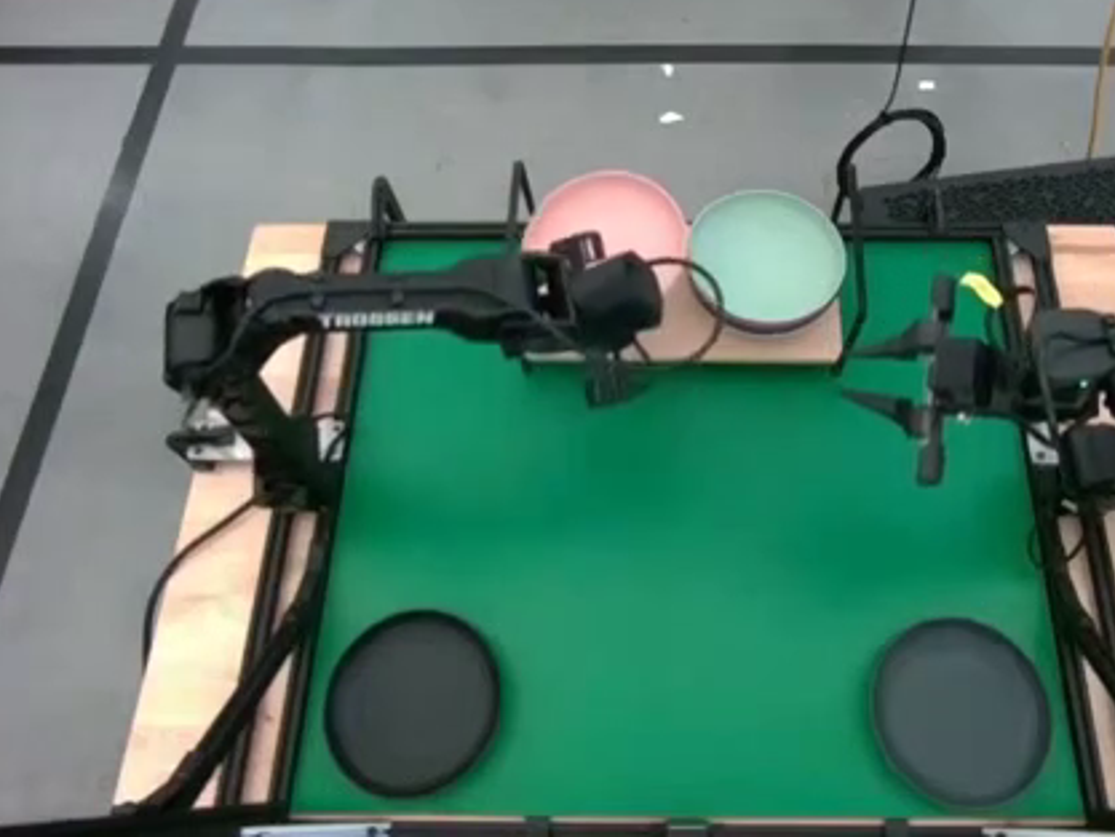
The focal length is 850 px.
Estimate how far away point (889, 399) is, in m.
0.74
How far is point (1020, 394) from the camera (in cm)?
70.3
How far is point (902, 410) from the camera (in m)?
0.73
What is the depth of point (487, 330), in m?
0.73
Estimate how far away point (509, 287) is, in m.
0.72
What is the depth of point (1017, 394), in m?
0.70
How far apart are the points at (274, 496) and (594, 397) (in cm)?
37.3
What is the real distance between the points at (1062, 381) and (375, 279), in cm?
54.7
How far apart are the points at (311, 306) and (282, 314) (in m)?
0.02
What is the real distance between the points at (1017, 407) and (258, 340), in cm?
61.8
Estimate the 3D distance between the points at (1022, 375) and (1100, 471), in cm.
26.9
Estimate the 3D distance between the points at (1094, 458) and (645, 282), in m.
0.52
